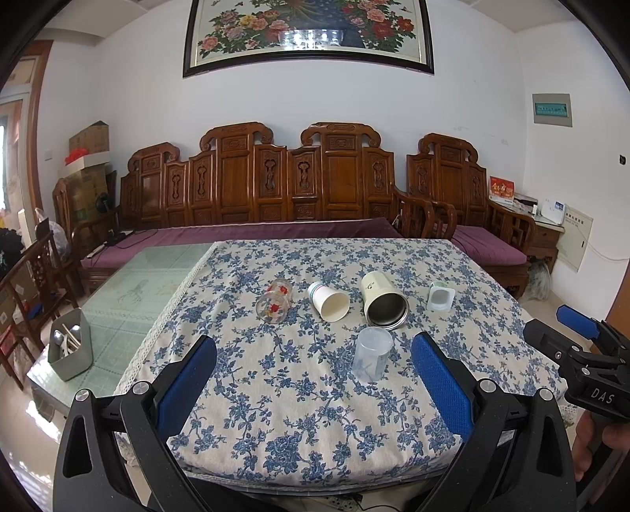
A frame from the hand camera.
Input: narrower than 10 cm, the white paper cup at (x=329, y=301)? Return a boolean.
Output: True
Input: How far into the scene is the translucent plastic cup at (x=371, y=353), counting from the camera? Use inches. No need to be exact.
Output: 13
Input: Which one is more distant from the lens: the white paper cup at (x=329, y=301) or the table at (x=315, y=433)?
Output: white paper cup
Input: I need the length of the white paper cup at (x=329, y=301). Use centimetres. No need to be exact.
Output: 9
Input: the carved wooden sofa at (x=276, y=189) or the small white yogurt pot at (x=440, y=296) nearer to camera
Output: small white yogurt pot
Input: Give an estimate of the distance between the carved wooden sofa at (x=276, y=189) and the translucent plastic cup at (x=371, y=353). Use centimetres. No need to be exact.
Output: 136
